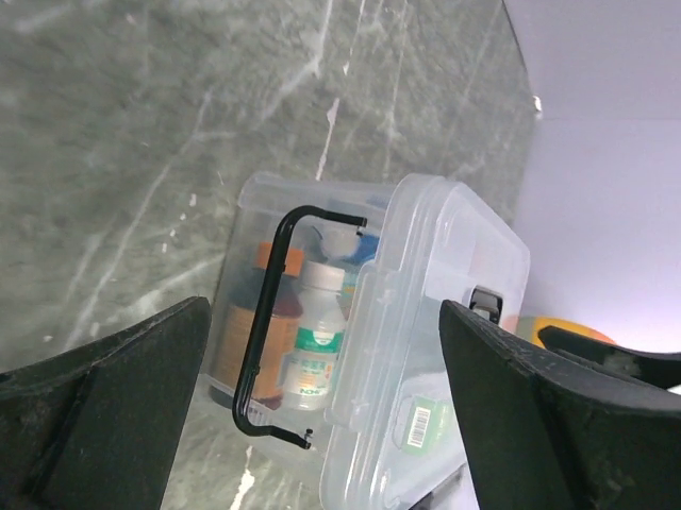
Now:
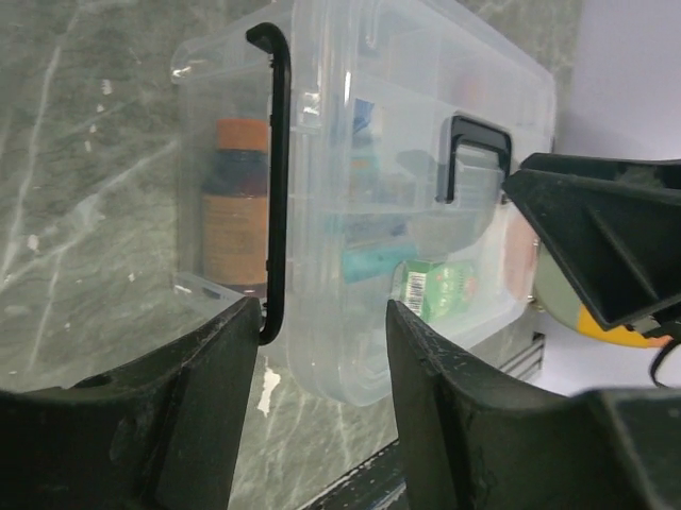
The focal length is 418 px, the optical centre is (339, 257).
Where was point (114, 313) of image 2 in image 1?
hidden
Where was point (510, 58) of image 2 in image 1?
[509, 240]
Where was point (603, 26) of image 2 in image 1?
[537, 192]
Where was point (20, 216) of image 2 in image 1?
[93, 304]
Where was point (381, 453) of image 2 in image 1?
out of view
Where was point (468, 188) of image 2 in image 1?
hidden
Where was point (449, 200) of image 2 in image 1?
hidden
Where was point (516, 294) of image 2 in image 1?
hidden
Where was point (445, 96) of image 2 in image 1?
[474, 270]
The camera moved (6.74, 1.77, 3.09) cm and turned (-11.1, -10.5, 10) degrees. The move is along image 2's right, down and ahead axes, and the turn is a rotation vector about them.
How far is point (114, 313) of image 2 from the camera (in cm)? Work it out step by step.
Same point in image 1: hidden, so can't triangulate
Depth ≈ 22.4 cm
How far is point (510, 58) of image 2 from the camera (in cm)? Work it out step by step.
Same point in image 1: (509, 240)
Lens distortion: small
With the camera's turn undone = (509, 240) rotated by (11.1, 10.5, -10) degrees = (601, 110)
Shift in x = 601 - 510 = 91 px
Pixels from centre = 601 - 339 = 262 px
Depth = (focal length * move right - pixels from centre * move ahead) / shift = (418 * 6.74 - 262 * 3.09) / 91 = (2817.32 - 809.58) / 91 = 2007.74 / 91 = 22.1 cm
